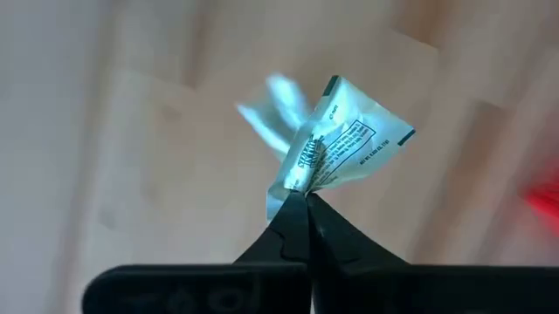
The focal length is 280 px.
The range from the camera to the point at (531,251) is 239 mm.
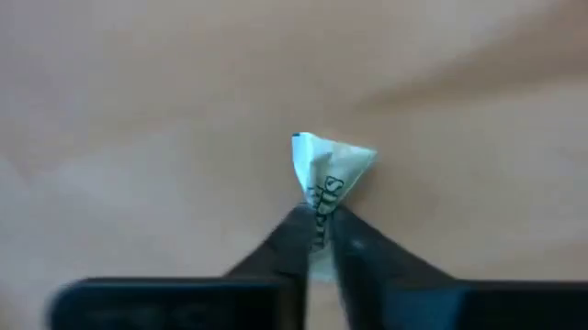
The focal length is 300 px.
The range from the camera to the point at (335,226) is 94 mm.
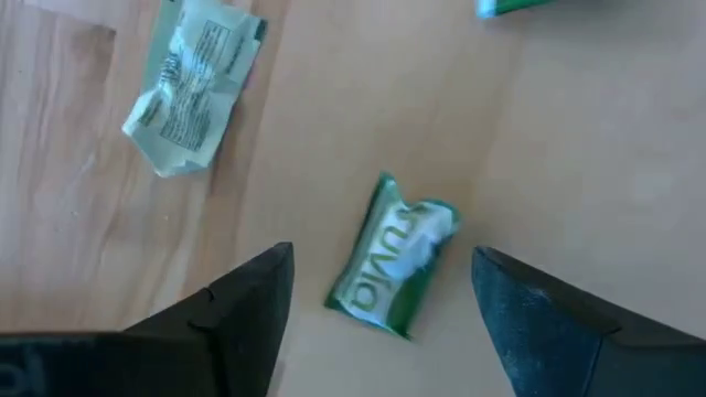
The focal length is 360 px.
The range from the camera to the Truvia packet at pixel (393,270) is 118 mm.
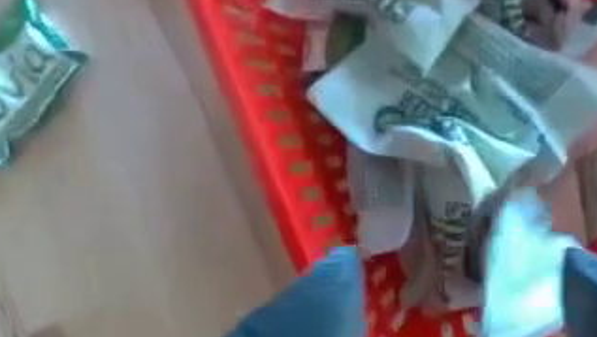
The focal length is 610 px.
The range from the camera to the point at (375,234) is 159 mm.
